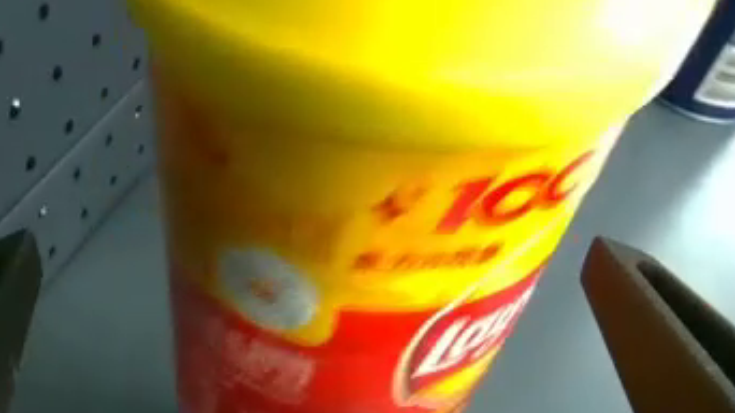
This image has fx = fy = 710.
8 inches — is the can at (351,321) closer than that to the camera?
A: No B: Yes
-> B
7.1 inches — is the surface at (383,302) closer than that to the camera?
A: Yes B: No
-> A
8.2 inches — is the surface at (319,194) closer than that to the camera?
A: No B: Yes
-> B
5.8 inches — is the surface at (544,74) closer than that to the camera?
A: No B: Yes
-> B
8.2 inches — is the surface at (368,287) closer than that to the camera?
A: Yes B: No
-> A
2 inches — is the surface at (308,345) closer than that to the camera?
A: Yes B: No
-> B
